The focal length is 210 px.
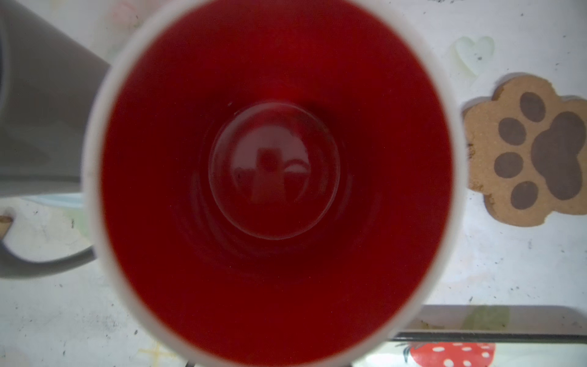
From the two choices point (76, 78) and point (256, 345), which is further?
point (76, 78)

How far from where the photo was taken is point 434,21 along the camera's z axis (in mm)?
184

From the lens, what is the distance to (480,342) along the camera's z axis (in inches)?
6.19

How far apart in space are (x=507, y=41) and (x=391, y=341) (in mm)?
261

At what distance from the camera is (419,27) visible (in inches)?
7.23

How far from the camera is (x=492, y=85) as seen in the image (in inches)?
7.09

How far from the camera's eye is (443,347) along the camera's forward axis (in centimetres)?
16.9

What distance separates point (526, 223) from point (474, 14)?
0.175m

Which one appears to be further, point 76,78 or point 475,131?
point 475,131

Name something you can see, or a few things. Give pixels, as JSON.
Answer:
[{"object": "grey mug", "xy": [38, 127]}]

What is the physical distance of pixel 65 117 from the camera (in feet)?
0.265

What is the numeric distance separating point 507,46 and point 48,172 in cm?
32.8

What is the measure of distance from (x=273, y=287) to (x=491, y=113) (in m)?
0.221

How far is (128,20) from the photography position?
0.191 meters

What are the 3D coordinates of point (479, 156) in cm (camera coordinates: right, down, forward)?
(16.3, -1.6, 17.3)

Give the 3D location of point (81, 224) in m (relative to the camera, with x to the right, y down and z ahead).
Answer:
(-0.185, 0.041, 0.186)

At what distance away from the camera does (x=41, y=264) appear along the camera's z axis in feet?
0.321

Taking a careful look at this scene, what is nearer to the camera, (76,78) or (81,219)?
(76,78)
